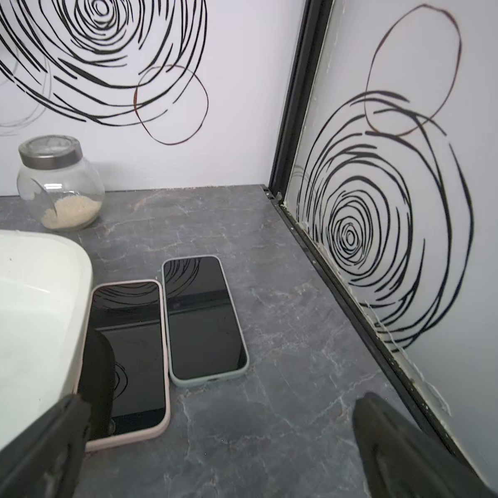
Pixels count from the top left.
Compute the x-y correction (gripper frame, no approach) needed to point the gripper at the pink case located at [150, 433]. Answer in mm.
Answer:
55 mm left, 123 mm down
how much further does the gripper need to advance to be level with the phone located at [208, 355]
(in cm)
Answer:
about 12.9 cm
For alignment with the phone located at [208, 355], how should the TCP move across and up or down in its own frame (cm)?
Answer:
1.4 cm left, 11.3 cm down
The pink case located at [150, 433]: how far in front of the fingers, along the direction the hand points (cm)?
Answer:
about 6.7 cm
